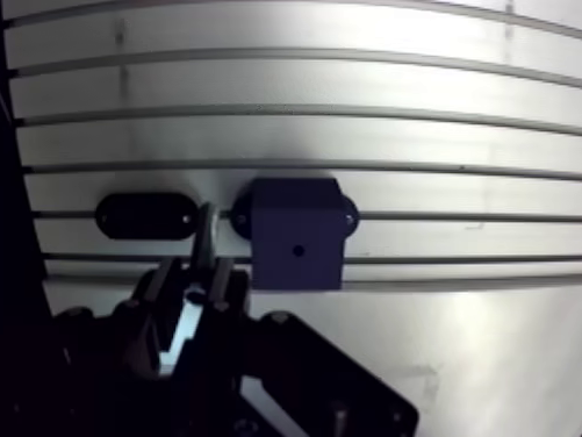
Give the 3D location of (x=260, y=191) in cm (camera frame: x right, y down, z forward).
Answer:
(-2.5, -2.3, 37.0)

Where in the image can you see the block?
(296, 233)

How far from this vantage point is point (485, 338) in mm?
479

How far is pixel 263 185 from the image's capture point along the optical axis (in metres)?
0.382

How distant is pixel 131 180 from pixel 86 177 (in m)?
0.048

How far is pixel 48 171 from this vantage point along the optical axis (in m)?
0.396

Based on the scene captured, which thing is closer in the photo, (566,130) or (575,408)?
(566,130)

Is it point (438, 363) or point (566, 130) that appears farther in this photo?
point (438, 363)

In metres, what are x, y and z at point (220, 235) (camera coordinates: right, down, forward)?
(-0.068, 0.016, 0.426)

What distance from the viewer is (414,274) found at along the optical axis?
1.483ft

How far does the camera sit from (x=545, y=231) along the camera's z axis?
0.433m

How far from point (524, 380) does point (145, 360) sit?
1.839 feet

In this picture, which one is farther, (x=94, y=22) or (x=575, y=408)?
(x=575, y=408)

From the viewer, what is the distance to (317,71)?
1.187 feet

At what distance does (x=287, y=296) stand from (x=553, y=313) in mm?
328

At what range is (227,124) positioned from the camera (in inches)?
14.94

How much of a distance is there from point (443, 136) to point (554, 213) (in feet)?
0.547

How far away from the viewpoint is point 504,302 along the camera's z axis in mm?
458
